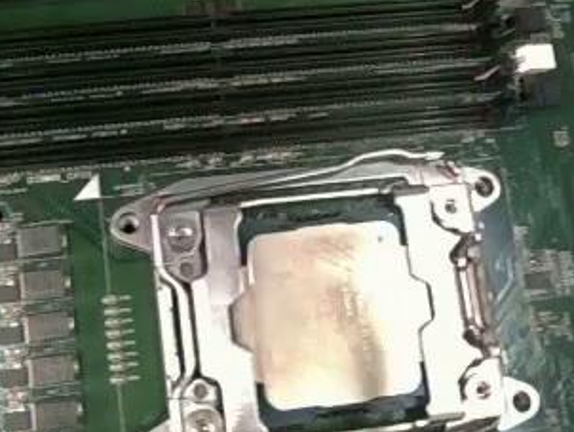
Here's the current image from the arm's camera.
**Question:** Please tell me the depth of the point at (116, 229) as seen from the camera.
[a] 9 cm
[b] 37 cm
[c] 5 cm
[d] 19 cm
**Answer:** [d] 19 cm

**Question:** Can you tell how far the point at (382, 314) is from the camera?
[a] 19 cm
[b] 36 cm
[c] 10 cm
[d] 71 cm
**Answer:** [a] 19 cm

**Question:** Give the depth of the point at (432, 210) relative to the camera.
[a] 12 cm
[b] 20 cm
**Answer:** [b] 20 cm

